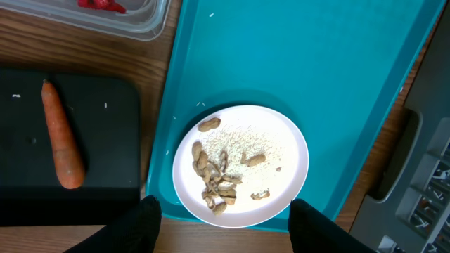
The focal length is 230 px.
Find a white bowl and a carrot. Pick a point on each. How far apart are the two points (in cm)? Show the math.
White bowl: pixel (250, 211), depth ≈ 35.0 cm
Carrot: pixel (69, 166), depth ≈ 26.4 cm
Difference in the image plane ≈ 23.7 cm
Depth difference = 35.0 - 26.4 = 8.6 cm
Distance = sqrt(difference in the image plane^2 + depth difference^2) = sqrt(23.7^2 + 8.6^2) = 25.2 cm
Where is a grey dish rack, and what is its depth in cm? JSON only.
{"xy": [402, 221], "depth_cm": 32.3}
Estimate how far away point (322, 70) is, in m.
0.299
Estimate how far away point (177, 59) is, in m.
0.265
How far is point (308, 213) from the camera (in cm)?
7.7
